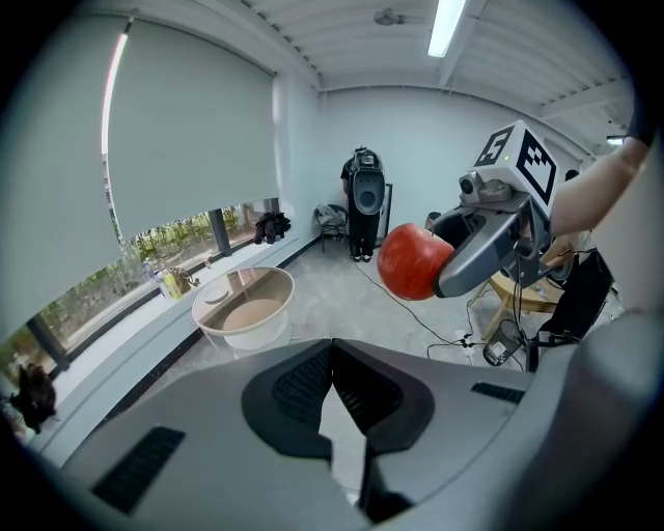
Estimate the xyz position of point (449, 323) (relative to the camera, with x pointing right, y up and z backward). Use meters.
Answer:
(1.115, -0.554, -1.242)

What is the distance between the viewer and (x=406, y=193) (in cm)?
258.2

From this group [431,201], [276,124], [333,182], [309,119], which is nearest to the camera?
[276,124]

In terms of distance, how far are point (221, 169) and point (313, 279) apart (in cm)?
161.8

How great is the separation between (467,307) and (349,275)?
1470mm

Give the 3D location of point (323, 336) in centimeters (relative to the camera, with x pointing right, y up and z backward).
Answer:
(-7.7, -58.2, -120.4)

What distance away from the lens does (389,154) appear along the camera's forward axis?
7.773ft

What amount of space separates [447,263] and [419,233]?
37mm

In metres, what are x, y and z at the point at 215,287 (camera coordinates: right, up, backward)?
(-0.817, -0.159, -0.939)

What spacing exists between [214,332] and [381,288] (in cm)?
162.2

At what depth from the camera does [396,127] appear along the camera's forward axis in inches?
83.13

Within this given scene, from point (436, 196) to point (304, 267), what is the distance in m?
2.640

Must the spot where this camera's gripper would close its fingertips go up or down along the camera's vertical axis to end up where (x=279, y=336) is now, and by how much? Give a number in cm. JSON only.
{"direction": "down", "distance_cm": 43.4}

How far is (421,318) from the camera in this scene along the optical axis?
1.325 m

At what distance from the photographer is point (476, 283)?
8.9cm

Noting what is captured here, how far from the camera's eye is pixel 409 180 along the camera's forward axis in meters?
2.472

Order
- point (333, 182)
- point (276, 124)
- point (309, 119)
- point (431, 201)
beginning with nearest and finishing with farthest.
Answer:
point (276, 124), point (309, 119), point (431, 201), point (333, 182)

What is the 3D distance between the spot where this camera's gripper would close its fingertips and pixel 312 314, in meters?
1.392

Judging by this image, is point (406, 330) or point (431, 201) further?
point (431, 201)

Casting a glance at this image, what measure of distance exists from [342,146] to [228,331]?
3.241 metres

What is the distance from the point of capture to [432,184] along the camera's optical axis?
2.360m

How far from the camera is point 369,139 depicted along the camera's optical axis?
2346mm

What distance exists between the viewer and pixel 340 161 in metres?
2.660

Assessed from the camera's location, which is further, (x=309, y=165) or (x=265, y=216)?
(x=309, y=165)

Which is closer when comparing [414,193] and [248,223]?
[248,223]

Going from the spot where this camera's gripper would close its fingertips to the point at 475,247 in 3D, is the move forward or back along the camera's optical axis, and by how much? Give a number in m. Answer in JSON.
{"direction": "back", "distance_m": 0.026}

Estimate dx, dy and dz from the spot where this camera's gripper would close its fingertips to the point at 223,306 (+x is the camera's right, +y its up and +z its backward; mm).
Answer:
(-686, -205, -735)
